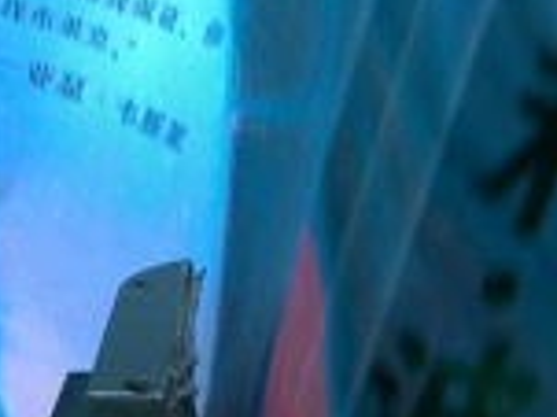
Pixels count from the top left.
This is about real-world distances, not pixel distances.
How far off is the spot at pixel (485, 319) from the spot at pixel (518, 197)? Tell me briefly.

About 11 millimeters, straight-line.

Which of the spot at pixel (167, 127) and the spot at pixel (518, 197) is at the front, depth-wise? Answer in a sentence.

The closer one is the spot at pixel (518, 197).

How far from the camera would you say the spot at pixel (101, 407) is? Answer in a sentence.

I'd say 73 millimeters.

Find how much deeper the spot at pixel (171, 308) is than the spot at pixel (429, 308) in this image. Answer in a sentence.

It's 20 millimeters farther away.

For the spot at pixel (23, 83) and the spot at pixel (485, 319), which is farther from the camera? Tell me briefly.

The spot at pixel (23, 83), I'd say.

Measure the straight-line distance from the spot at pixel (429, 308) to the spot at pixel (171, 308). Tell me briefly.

Around 33 millimeters, point to point.

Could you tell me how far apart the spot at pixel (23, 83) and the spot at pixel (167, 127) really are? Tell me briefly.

roughly 29 millimeters

